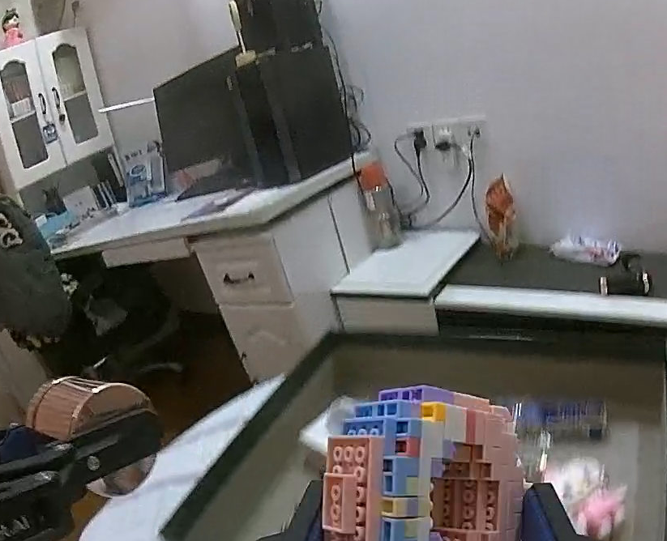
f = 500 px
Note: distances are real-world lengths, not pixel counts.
The direct distance between the spot at (553, 192) and the spot at (566, 224) works out to 10 cm.
Measured from the camera, the closer of the spot at (335, 6) and the spot at (444, 361) is the spot at (444, 361).
The distance from the camera to the spot at (566, 224) exceeds that to the spot at (391, 383) by 90 cm.
The spot at (553, 192) sits 130 cm from the camera.
In camera coordinates, the spot at (62, 349) has a depth of 180 cm.
The distance from the camera to the spot at (293, 210) is 129 cm.
Measured point to point, the spot at (62, 349) and the spot at (391, 383) are 181 cm apart.
